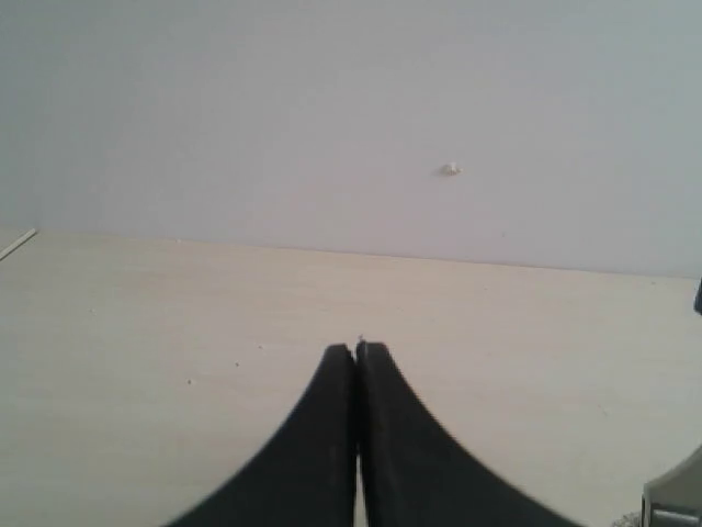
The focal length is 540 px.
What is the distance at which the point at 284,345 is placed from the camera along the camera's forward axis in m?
0.512

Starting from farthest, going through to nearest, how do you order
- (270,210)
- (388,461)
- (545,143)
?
(270,210) > (545,143) > (388,461)

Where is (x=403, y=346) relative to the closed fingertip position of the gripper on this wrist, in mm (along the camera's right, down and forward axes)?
(51, 72, 405)

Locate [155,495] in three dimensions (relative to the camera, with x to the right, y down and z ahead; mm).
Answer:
(-124, 165, 350)

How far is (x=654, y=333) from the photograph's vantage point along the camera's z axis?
588 mm

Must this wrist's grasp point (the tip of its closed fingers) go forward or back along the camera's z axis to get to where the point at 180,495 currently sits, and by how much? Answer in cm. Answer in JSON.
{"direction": "forward", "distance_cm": 23.2}

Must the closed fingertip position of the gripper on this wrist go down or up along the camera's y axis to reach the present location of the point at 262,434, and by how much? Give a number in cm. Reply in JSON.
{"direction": "down", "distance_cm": 11.4}

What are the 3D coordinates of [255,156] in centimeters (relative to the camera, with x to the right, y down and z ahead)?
(-11.6, -10.2, 66.6)

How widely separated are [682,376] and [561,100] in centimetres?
31.8

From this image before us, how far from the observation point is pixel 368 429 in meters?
0.087

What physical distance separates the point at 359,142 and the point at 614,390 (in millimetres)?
378

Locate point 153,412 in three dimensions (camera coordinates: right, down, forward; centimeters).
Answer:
(-15.1, 13.3, 41.9)

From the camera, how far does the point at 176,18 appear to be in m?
0.595

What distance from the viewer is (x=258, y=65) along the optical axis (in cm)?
61.6

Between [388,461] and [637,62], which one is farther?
[637,62]

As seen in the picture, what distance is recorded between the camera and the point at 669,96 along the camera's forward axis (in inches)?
24.46

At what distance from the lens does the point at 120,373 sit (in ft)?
1.503

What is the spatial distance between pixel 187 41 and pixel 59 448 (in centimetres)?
43.1

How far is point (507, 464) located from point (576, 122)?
1.361 feet

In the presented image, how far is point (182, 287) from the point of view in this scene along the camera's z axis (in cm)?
60.3

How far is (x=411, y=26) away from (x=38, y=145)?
1.535 feet

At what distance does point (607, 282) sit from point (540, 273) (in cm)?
8.3

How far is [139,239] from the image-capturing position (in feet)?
2.338

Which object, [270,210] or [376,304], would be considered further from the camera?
[270,210]

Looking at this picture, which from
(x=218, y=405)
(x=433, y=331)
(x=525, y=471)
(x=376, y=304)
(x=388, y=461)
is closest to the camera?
(x=388, y=461)

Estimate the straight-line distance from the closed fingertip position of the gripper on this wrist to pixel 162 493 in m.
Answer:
0.293

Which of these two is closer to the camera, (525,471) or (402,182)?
(525,471)
